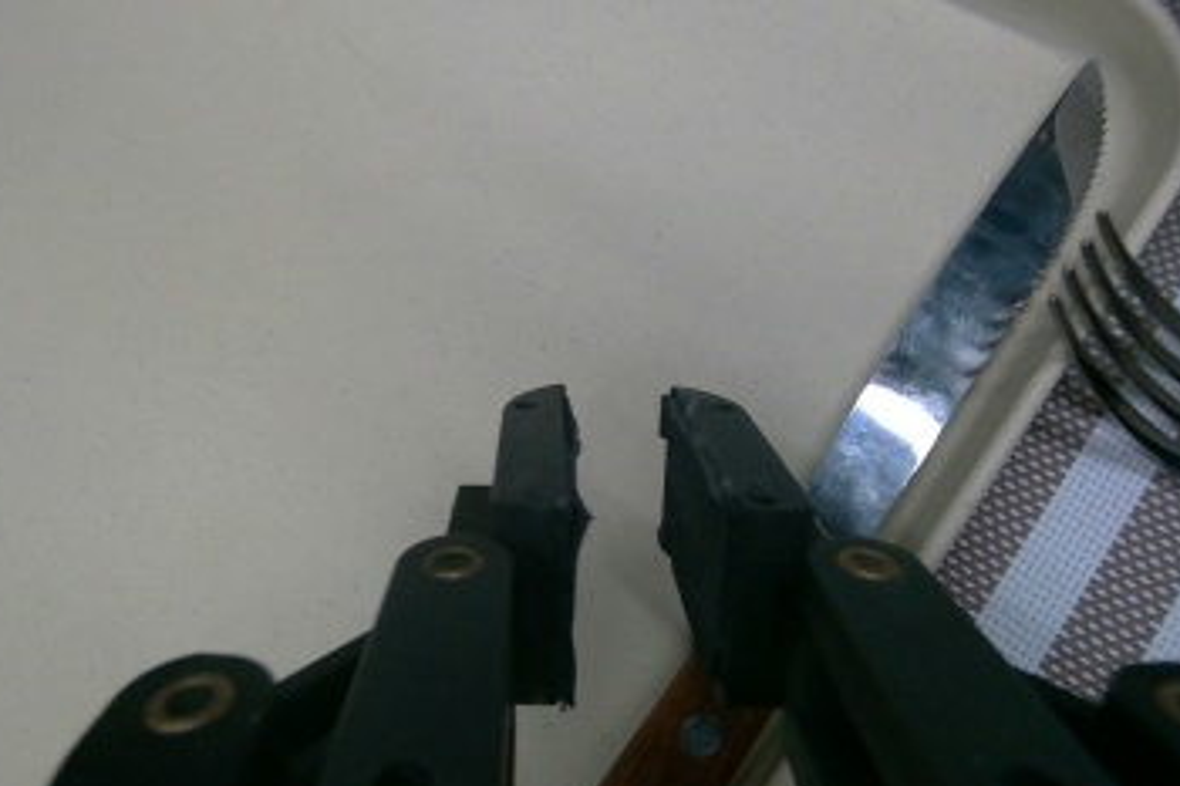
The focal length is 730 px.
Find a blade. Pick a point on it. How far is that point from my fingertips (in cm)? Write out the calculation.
Where the fingertips would meet: at (612, 460), depth ≈ 11.2 cm
Blade: at (1009, 244), depth ≈ 13.1 cm
Forward = object depth − fingertip depth = 13.1 − 11.2 = 1.9 cm
Right of the fingertips ≈ 7.4 cm
Down from the fingertips ≈ -3.7 cm
Straight-line distance = √(forward² + right² + down²) = √(1.9² + 7.4² + (-3.7)²) = 8.5 cm
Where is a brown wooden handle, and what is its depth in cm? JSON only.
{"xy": [672, 770], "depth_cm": 10.8}
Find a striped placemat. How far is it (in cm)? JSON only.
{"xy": [1104, 568], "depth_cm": 12.0}
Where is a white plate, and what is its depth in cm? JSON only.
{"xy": [244, 227], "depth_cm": 15.7}
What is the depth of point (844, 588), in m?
0.067
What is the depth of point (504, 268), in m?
0.147
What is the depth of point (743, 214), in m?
0.144
